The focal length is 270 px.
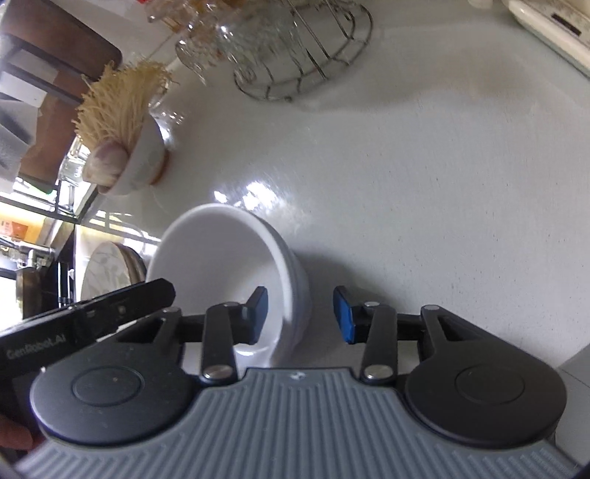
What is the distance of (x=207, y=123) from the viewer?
0.29 m

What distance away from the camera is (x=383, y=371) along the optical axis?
5.5 cm

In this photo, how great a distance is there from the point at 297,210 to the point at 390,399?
167 mm

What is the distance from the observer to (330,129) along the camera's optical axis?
20.7cm

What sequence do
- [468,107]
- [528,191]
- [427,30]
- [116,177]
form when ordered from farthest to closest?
[116,177]
[427,30]
[468,107]
[528,191]

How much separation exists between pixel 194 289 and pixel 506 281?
0.20 m

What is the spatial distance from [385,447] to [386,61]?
0.25 m

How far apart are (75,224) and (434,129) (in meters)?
0.66

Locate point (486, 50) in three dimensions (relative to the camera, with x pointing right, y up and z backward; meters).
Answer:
(0.158, 0.151, -0.152)

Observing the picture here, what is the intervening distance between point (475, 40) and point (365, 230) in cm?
20.0

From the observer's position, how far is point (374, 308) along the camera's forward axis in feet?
0.31

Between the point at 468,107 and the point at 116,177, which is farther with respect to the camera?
the point at 116,177

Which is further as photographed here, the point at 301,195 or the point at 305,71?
the point at 305,71

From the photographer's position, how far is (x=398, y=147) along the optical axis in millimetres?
178

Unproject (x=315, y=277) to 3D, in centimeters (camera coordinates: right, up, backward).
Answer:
(1.1, -3.4, -18.7)

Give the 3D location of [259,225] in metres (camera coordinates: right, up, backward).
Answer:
(-0.019, 0.002, -0.129)

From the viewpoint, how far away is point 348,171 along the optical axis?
19.3cm

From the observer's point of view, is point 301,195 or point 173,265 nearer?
point 173,265

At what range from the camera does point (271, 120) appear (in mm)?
240

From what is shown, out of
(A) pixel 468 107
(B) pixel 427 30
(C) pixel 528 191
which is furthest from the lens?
(B) pixel 427 30

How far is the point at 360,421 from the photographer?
0.135 ft

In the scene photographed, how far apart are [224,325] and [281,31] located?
0.659 feet

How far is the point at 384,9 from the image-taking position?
0.686 ft
